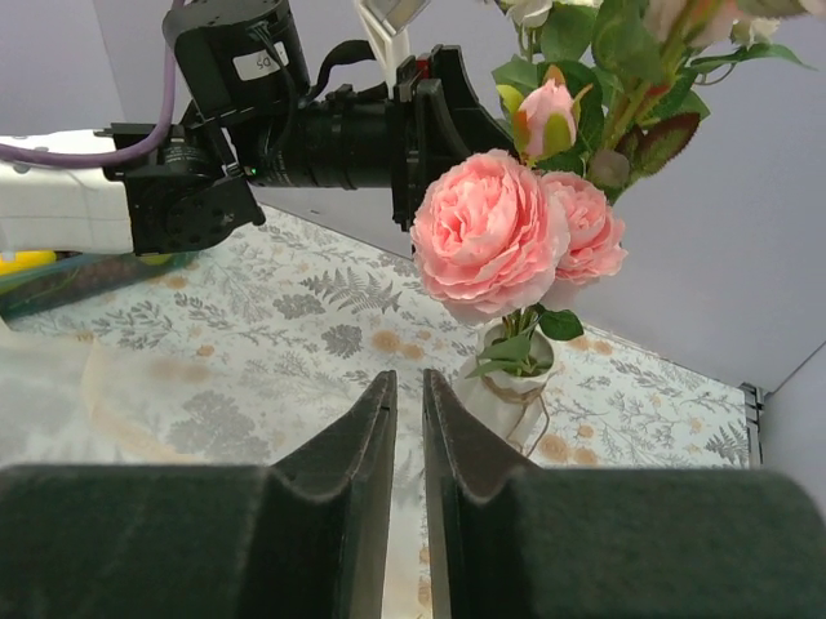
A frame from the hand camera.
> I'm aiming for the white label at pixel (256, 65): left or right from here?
Left.
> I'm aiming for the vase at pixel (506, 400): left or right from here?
Right.
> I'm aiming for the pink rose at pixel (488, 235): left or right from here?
Right.
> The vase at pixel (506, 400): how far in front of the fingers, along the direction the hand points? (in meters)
Approx. 0.127 m.
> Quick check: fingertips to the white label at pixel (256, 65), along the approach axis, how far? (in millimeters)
Approx. 206 mm.
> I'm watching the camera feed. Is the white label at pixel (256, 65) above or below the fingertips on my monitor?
Above.
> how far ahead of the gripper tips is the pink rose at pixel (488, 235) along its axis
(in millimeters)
Approx. 80 mm.
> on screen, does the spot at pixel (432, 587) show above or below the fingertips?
Below.
